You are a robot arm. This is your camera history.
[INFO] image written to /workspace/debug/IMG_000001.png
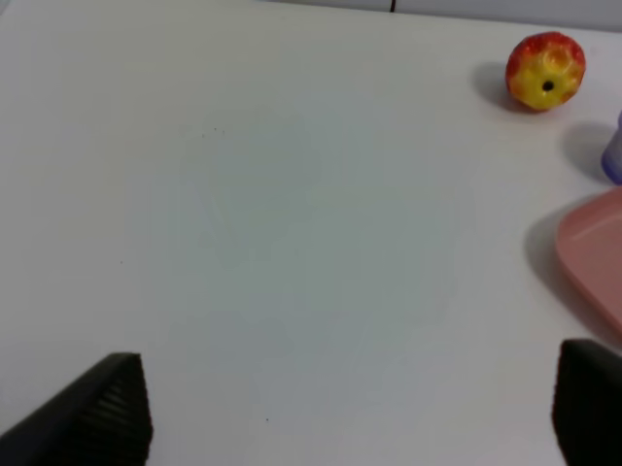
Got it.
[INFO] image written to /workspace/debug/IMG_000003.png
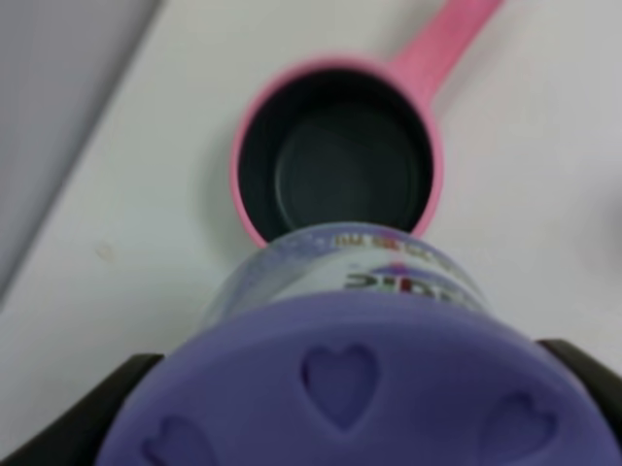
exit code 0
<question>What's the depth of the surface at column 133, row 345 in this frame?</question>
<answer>12.8 inches.</answer>
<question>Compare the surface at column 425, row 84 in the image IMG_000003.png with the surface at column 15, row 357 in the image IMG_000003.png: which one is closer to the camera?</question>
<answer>The surface at column 425, row 84 in the image IMG_000003.png.</answer>
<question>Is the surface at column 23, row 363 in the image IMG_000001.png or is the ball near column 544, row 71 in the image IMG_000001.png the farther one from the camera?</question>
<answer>The ball near column 544, row 71 in the image IMG_000001.png.</answer>
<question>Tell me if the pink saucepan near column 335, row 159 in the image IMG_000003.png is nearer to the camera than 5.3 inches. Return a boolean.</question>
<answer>False</answer>
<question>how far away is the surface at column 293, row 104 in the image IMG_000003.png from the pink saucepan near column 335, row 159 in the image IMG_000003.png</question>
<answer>1.4 inches.</answer>
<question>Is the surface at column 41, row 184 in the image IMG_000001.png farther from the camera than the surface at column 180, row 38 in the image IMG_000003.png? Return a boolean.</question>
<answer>True</answer>
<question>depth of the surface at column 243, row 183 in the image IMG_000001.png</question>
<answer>18.5 inches.</answer>
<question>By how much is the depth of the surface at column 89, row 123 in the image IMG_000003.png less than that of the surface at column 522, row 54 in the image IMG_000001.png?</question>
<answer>6.1 inches.</answer>
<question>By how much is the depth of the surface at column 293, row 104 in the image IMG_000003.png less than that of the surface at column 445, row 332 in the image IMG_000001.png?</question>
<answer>4.1 inches.</answer>
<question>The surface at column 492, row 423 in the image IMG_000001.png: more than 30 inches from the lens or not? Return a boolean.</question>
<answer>False</answer>
